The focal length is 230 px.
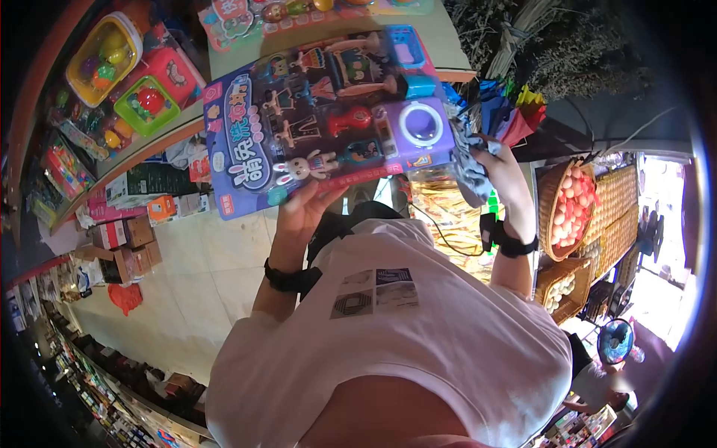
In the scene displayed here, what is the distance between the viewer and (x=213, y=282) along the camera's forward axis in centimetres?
150.9

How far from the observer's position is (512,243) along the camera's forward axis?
302 mm

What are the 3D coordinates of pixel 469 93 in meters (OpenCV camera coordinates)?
(0.459, -0.469, 0.701)

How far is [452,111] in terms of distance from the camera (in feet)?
1.111

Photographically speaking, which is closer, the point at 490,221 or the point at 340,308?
the point at 340,308

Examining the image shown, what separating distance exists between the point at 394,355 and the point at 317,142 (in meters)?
0.302

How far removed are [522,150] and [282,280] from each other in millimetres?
1283

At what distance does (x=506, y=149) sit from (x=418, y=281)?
0.228m

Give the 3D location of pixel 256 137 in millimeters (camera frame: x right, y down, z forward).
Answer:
(-145, -124, 327)

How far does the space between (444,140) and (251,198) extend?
323mm

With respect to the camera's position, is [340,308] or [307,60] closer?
[340,308]

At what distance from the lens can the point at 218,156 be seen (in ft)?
1.129

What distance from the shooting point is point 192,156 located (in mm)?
813

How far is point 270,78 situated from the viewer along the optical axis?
320 millimetres

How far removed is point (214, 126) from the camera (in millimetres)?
338

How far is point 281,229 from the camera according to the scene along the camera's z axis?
1.143 ft

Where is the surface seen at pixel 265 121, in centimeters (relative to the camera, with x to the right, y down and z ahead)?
(-13.5, -15.2, 33.3)

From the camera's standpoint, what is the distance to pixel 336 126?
32.8 cm

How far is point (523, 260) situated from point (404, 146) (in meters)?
0.271

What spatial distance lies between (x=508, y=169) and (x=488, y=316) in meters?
0.197
